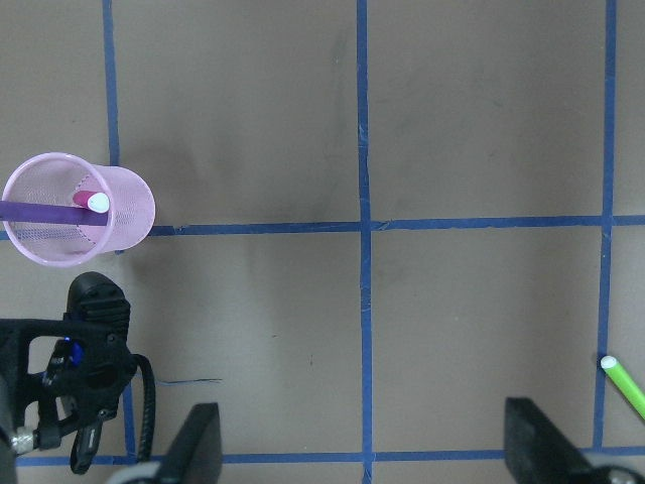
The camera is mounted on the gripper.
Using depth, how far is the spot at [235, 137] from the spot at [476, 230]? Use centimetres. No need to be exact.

about 25 cm

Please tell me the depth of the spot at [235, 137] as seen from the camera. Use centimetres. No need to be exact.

about 46 cm

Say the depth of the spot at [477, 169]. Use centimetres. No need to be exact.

about 46 cm

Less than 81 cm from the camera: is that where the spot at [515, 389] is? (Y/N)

Y

